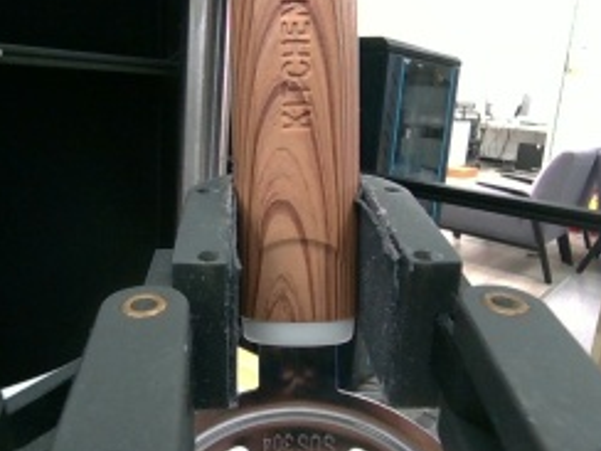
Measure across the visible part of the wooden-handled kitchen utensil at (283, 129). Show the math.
True span ≈ 2.4 cm
Edges: (232, 129), (358, 129)
Span in pixels = 358 - 232 = 126 px
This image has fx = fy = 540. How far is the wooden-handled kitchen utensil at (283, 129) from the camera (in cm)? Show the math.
Depth = focal length * true span / span in pixels = 540 * 2.4 / 126 = 10.3 cm
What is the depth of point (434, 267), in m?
0.076
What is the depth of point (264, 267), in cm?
9.9
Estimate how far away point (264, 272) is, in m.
0.099
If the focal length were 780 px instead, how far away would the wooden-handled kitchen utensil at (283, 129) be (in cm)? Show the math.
Depth = focal length * true span / span in pixels = 780 * 2.4 / 126 = 14.9 cm
